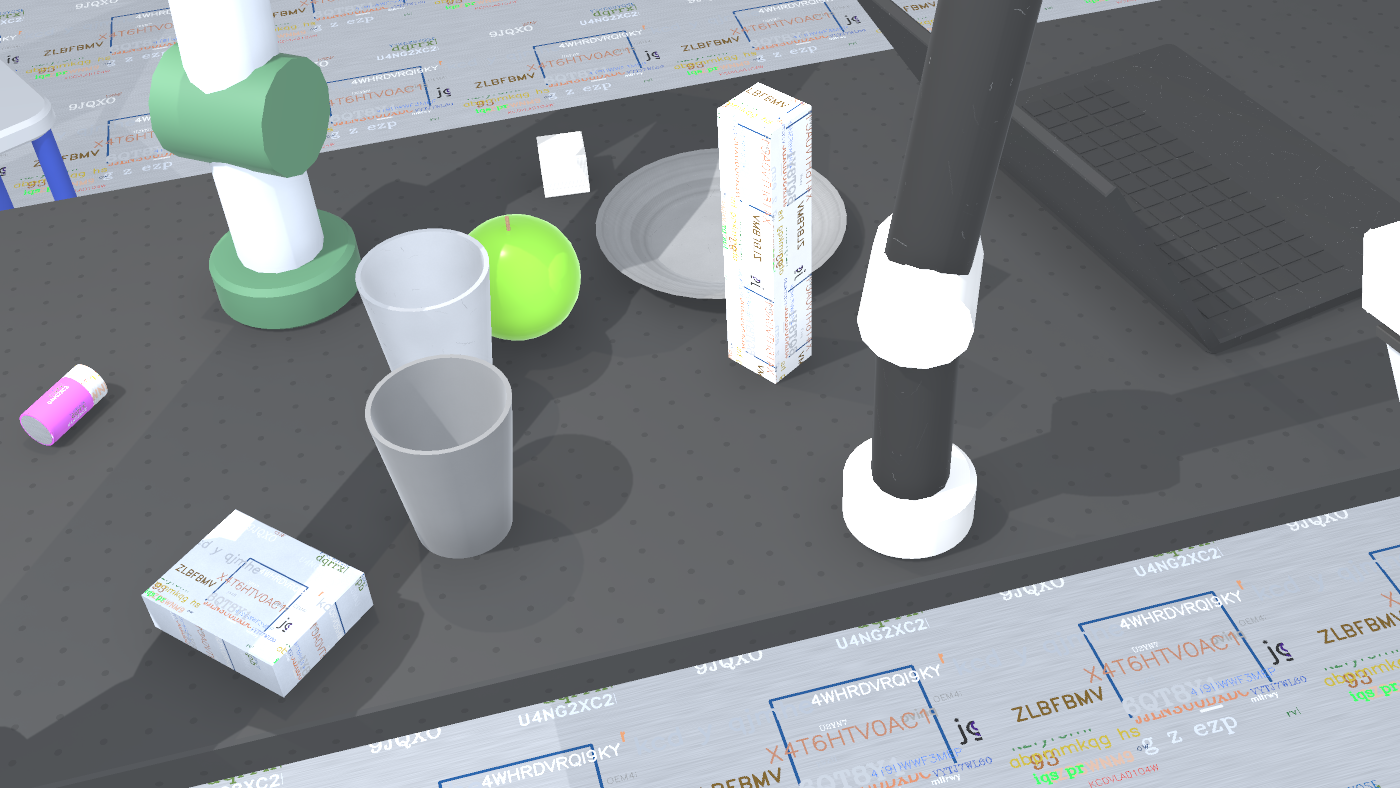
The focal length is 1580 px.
hey which is further back, the surface at (31, 127) or the battery seen at (63, 405)

Comparing the battery seen at (63, 405) and the surface at (31, 127), the more distant object is the surface at (31, 127).

checking depth order, the surface at (185, 565) or the surface at (437, 44) nearer the camera?

Measured from the camera, the closer of the surface at (185, 565) and the surface at (437, 44) is the surface at (185, 565).

For this image, determine the depth of the box seen at (766, 228).

The estimated depth of the box seen at (766, 228) from the camera is 91.6 centimetres.

